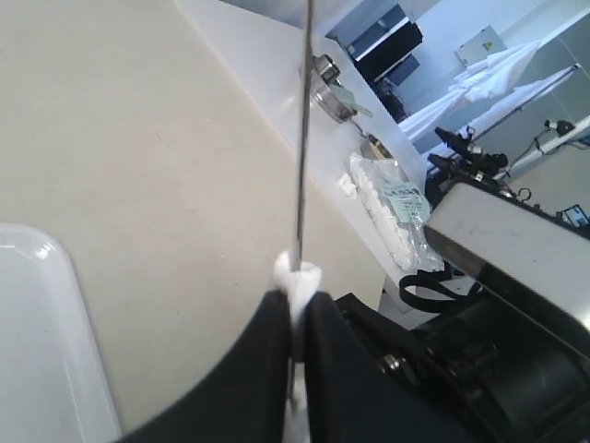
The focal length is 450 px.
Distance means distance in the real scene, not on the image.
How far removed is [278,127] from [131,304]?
55.2cm

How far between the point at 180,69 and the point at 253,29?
0.53 m

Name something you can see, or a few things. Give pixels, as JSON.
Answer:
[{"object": "skewer", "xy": [300, 139]}]

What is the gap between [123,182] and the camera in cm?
43.4

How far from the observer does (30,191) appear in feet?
1.14

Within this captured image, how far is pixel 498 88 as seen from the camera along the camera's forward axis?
3.35m

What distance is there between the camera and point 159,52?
664 mm

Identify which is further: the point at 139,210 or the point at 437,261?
the point at 437,261

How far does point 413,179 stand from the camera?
65.11 inches

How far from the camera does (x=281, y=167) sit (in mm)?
756

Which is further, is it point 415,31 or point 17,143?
point 415,31

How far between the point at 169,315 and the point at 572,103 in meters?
5.50

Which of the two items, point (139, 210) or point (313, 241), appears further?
point (313, 241)

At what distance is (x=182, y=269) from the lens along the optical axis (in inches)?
16.65

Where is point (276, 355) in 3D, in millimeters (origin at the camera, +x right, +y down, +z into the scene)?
(-3, 29, 84)

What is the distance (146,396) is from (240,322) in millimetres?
134

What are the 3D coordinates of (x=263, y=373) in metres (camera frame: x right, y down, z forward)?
(-0.005, 0.029, 0.078)

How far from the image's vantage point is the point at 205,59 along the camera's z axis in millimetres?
780
